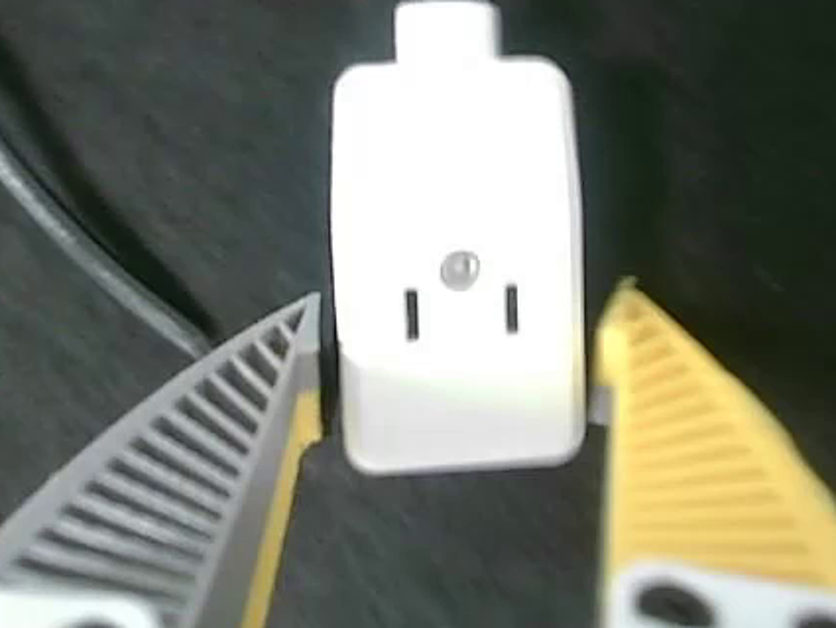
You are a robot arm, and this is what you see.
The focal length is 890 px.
gripper opening for the white plug at (453, 188): 1.2 in
